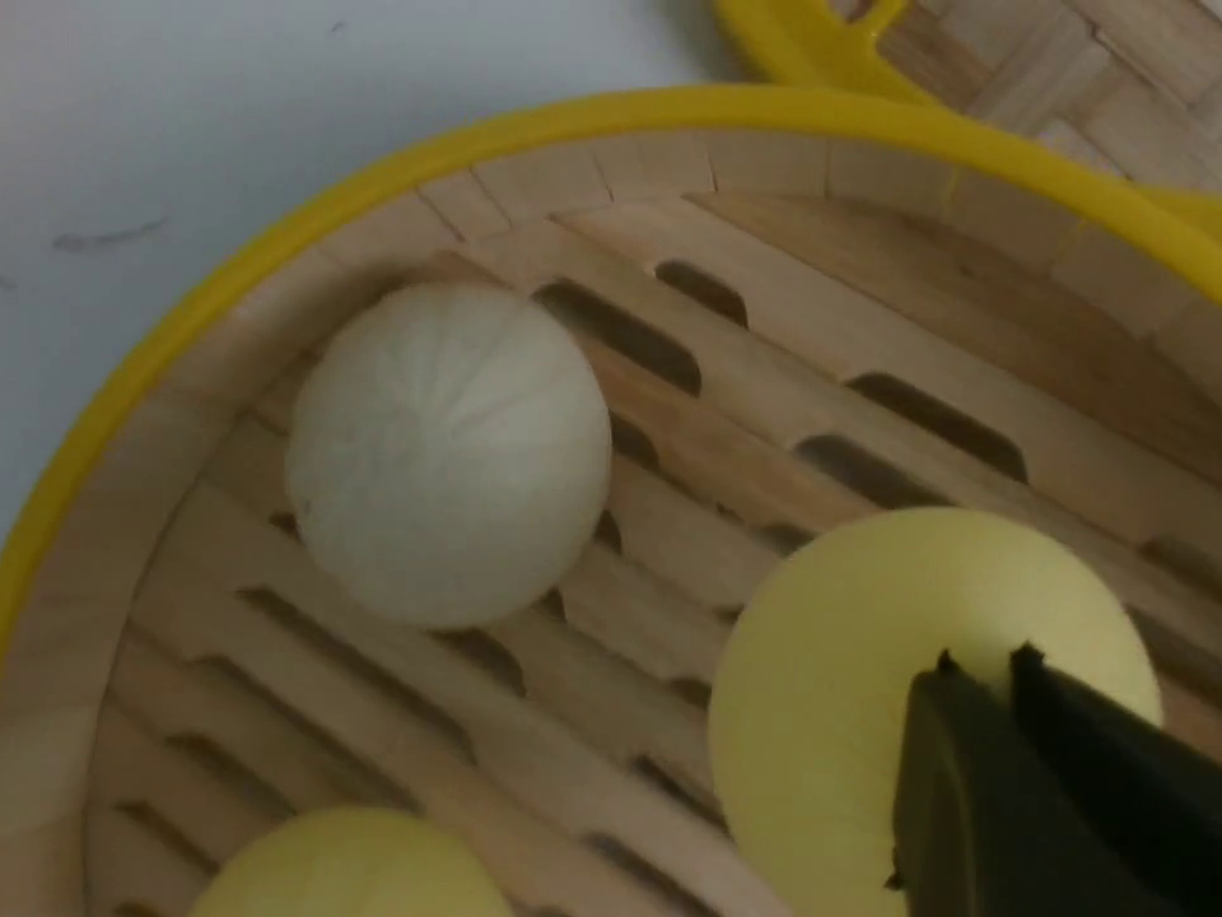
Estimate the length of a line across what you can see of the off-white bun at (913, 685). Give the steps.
Real size ≈ 4.8 cm
Endpoints: (729, 823), (1079, 562)
Size in pixels = √((1079 - 729)² + (823 - 562)²) = 437 px
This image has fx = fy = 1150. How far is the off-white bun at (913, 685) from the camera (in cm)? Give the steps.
Distance = focal length · real size / size in pixels = 1150 · 4.8 / 437 = 12.6 cm
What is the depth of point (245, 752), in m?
0.20
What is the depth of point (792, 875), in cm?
12.5
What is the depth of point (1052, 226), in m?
0.16
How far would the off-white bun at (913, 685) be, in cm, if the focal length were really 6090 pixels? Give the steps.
Distance = focal length · real size / size in pixels = 6090 · 4.8 / 437 = 66.9 cm
